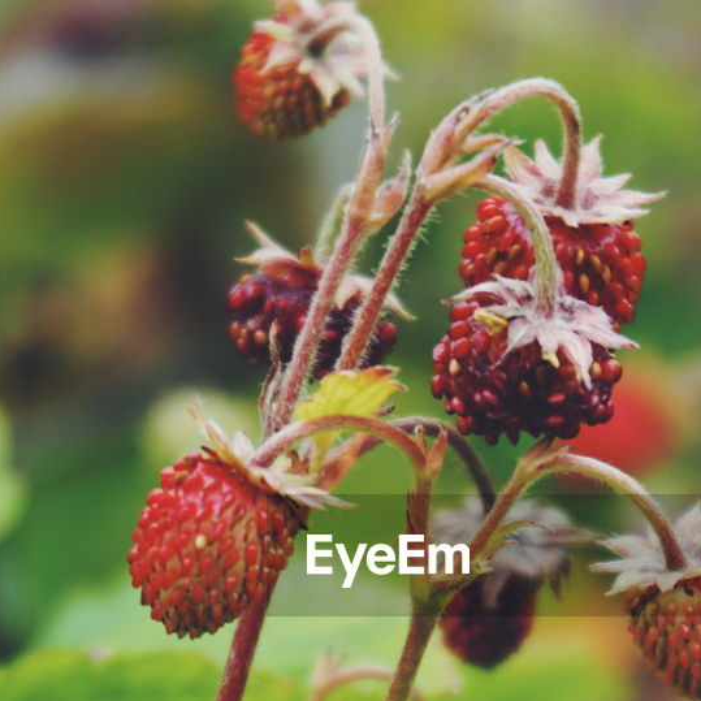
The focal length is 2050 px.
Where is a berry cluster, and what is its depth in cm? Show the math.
Position in the image: (580, 307)
Endpoints: (497, 440), (593, 141)
Size in the image = √((593 − 497)² + (440 − 141)²) = 314 px
Actual size ≈ 1.8 cm
Distance = focal length × actual size / size in the image = 2050 × 1.8 / 314 = 11.8 cm
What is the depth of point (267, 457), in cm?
11.3
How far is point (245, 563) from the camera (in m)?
0.113
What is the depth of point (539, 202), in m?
0.120
